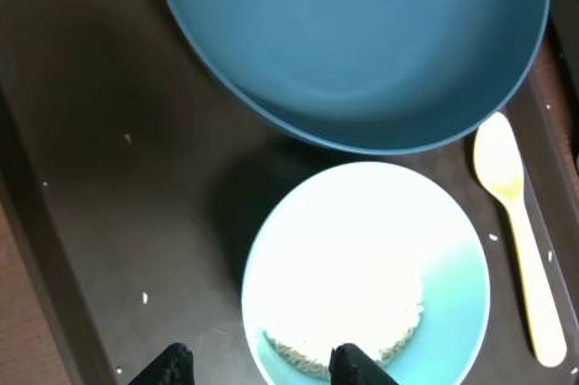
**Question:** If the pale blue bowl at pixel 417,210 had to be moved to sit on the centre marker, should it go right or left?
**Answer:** left

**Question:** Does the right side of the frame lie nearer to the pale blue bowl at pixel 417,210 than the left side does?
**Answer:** yes

